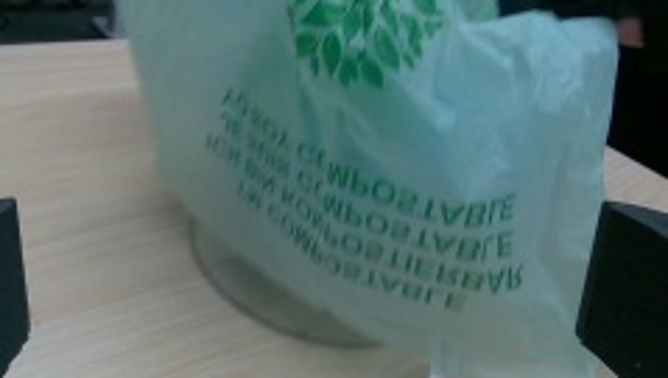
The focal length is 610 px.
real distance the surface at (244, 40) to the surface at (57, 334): 14.5 cm.
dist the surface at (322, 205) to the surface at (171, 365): 9.7 cm.
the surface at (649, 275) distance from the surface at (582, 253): 14.1 cm.
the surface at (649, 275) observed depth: 9.1 cm.
